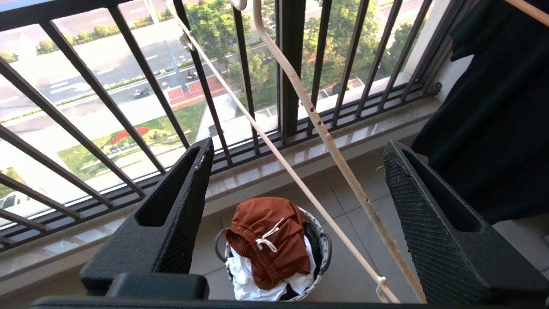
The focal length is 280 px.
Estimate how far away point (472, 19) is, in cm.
65.3
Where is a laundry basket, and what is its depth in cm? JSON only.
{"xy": [324, 241], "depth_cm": 102.6}
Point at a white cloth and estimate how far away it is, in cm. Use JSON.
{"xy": [248, 292], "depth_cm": 93.8}
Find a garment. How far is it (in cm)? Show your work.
Location: (263, 235)
Edge pixels: (252, 198), (284, 278)
Apparent size = sqrt((284 - 252)**2 + (278 - 198)**2) = 86 px
Real size ~ 29.1 cm
Depth = focal length * real size / apparent size = 280 * 29.1 / 86 = 94.7 cm
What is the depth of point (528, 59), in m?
0.579
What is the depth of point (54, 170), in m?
0.854
